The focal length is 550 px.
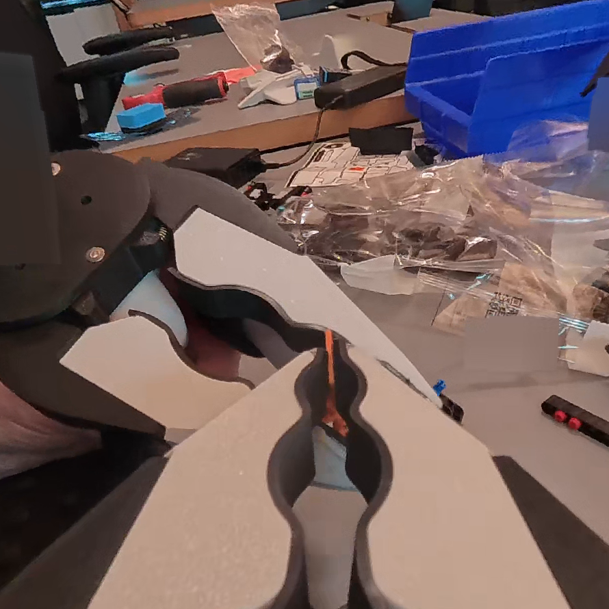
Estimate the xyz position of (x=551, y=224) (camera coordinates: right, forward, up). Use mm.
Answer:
(167, 378, 49)

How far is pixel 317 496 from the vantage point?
251 millimetres

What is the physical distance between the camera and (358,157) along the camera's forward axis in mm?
682

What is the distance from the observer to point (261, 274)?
0.585 ft

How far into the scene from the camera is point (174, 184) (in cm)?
20.2

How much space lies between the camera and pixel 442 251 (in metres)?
0.36

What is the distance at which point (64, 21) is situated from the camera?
18.087 feet

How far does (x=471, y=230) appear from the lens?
1.210ft

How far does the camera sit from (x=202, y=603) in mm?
64

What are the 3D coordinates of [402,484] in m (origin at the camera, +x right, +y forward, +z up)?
(0.016, 0.084, -0.029)

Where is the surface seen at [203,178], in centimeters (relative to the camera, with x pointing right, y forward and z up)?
(-3.4, 20.3, 4.0)

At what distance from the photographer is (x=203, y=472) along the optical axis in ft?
0.29
